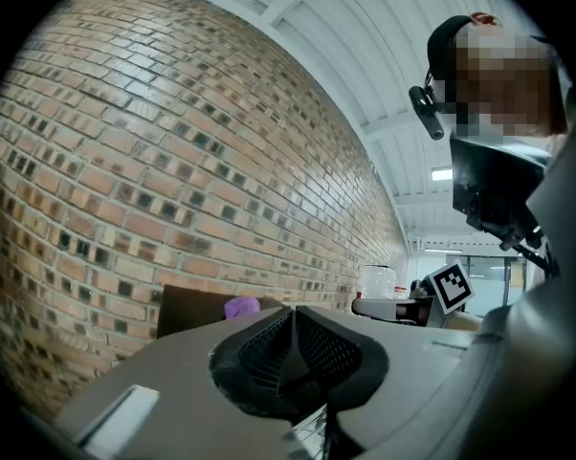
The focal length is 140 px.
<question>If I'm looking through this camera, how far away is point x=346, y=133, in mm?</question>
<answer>About 1007 mm</answer>
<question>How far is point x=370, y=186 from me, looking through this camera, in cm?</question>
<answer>About 131.5 cm</answer>
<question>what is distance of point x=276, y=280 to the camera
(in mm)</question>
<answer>About 575 mm</answer>
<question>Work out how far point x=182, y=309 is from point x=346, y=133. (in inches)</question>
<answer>About 55.9 in</answer>
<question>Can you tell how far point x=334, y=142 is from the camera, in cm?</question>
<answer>About 87.0 cm</answer>
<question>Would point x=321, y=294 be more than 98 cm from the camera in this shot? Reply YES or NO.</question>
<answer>NO</answer>
